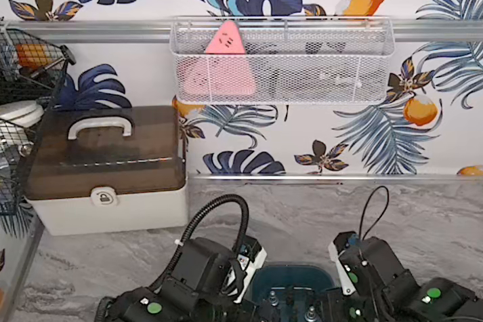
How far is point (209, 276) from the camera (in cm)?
61.6
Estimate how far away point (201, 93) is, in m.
0.92
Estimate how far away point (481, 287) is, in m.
1.05
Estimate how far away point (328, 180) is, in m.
1.28
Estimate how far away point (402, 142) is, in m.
1.20
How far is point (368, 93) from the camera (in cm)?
92.8
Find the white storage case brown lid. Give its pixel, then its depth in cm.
(102, 169), 104.1 cm
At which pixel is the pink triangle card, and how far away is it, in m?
(222, 70), 0.889 m
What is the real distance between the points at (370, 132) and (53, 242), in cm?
76.4
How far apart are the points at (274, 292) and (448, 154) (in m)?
0.58
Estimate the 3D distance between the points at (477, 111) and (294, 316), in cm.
61.8
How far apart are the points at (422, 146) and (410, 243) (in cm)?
24.9
